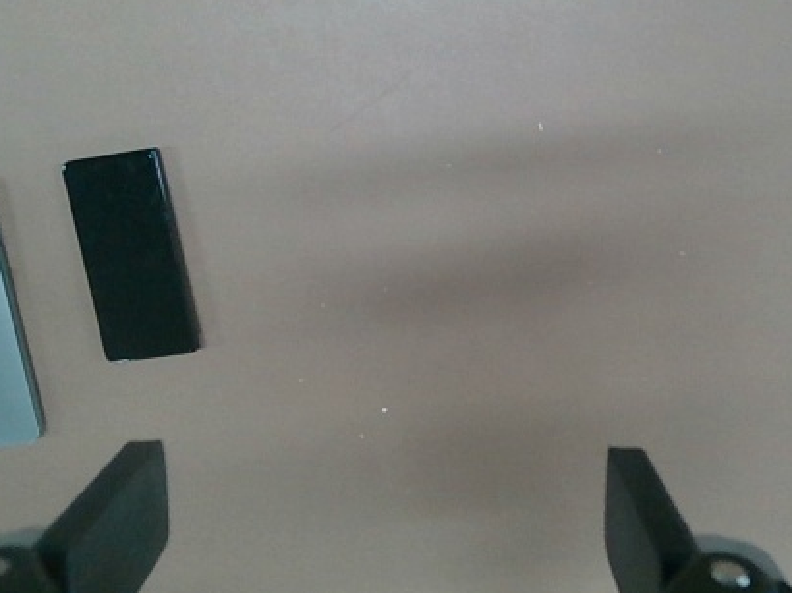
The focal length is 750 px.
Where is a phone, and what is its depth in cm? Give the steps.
Location: (118, 190)
Opposite edges: (109, 154), (154, 356)
Size in pixels = √((154 − 109)² + (356 − 154)²) = 207 px
Physical size ≈ 15.8 cm
Depth = focal length × physical size / size in pixels = 750 × 15.8 / 207 = 57.2 cm
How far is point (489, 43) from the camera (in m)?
0.534
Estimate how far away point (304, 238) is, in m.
0.560
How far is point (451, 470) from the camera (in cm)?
59.4
